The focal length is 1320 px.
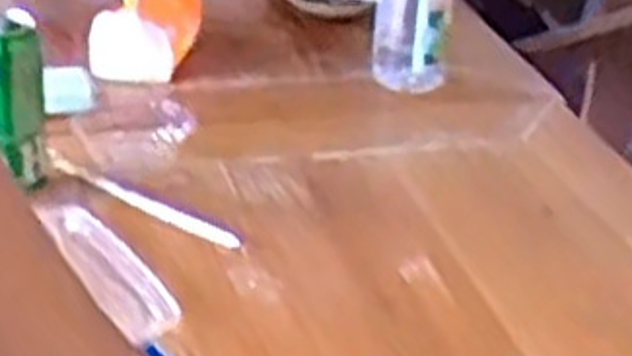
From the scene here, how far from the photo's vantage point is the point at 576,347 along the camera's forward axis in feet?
3.50

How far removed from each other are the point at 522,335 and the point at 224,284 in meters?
0.25

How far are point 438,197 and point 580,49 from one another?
122.3 centimetres

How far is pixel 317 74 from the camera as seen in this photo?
1.54 m

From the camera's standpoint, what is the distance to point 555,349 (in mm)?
1078

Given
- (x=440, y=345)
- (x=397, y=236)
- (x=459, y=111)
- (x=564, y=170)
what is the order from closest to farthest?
(x=440, y=345), (x=397, y=236), (x=564, y=170), (x=459, y=111)

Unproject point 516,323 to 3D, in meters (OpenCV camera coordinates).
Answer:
(0.167, 0.122, 1.104)

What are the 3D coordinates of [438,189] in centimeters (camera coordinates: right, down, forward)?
(11.8, 1.1, 126.7)

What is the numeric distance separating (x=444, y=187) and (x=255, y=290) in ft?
0.85

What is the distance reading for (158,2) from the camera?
1.43 metres

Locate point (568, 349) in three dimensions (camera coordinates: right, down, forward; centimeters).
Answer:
(20.5, 13.8, 106.9)

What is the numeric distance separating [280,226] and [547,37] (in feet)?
4.66

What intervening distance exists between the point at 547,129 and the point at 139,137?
0.42m

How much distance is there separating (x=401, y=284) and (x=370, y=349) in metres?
0.10

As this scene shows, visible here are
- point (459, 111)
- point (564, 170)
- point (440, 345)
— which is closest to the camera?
point (440, 345)

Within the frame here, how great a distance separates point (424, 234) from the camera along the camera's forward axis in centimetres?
119.2

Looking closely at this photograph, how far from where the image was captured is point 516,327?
1.09m

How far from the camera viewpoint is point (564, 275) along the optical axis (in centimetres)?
114.2

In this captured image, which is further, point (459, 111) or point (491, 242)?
point (459, 111)

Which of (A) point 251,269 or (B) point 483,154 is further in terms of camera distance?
(B) point 483,154

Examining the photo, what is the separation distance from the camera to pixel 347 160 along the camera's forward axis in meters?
1.30

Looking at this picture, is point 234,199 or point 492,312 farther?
point 234,199

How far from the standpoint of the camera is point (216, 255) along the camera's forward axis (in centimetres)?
112.9
